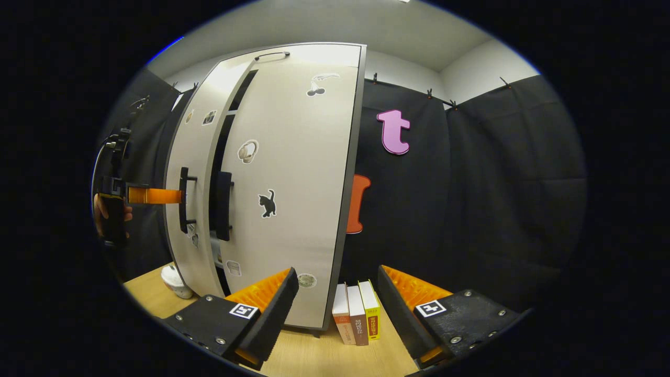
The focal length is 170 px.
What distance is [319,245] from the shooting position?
28.3 centimetres

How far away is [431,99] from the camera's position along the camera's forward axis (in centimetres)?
69.3

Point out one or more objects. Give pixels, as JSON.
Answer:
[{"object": "wooden table", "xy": [324, 355]}]

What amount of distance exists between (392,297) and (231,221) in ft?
0.965

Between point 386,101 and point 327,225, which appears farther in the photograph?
point 386,101

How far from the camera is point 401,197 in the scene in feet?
2.143

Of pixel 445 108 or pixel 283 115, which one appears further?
pixel 445 108

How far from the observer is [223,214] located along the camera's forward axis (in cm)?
23.9

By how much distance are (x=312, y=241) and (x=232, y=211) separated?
0.532 feet

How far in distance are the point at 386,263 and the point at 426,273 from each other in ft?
0.816

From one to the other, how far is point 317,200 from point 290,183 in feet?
0.189

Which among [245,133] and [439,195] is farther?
[439,195]

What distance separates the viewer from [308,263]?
0.282 m

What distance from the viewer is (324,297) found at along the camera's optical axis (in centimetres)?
29.2

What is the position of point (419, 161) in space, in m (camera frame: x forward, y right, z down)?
(0.662, 0.367, -0.155)

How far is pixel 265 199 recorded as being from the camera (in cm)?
27.0

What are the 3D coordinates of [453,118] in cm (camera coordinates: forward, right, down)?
(66.0, 64.3, -46.3)

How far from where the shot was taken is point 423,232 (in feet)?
2.134
